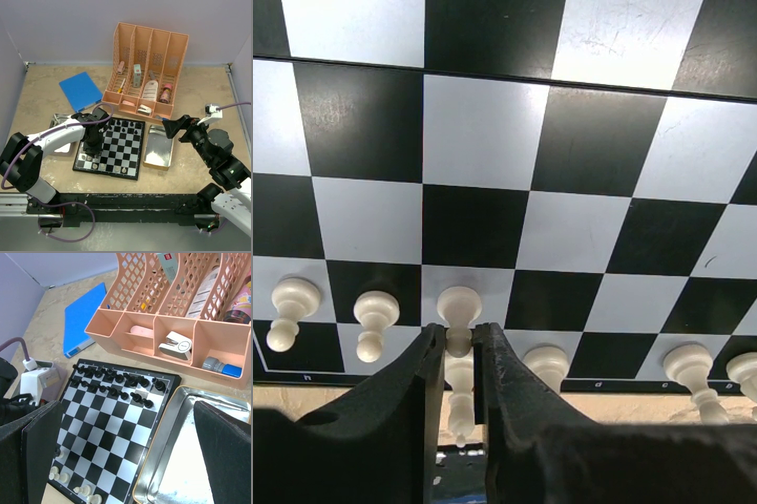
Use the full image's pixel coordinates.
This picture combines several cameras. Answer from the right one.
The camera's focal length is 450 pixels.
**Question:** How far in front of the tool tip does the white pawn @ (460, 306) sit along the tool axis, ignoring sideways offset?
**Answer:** About 1.1 cm

